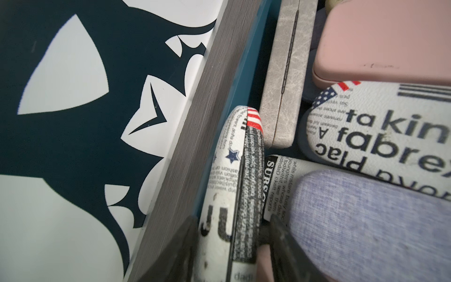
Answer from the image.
From the current fingertip position, the pink case near (386, 40) is reached by moving 11.0 cm to the right, 9.4 cm up and 6.5 cm forward.
The grey felt case near (282, 93) sits 10.3 cm from the gripper's fingertips.
